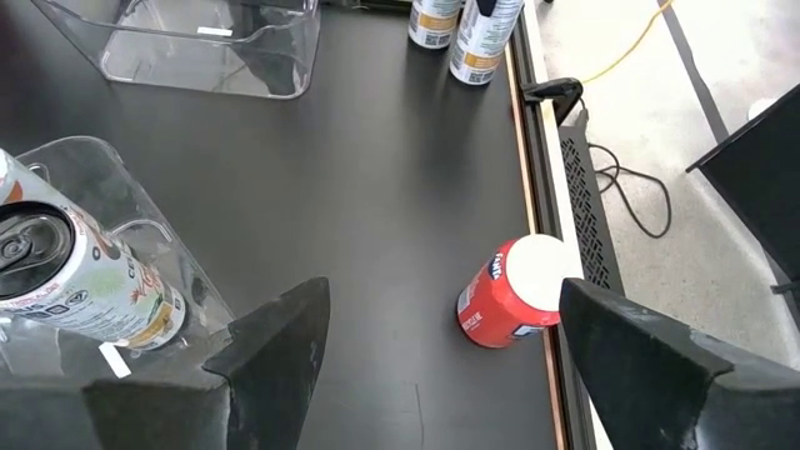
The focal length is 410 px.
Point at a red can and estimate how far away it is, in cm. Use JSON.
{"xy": [506, 306], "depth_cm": 27.5}
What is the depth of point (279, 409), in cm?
7.5
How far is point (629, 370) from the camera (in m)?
0.077
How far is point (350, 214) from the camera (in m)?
0.409
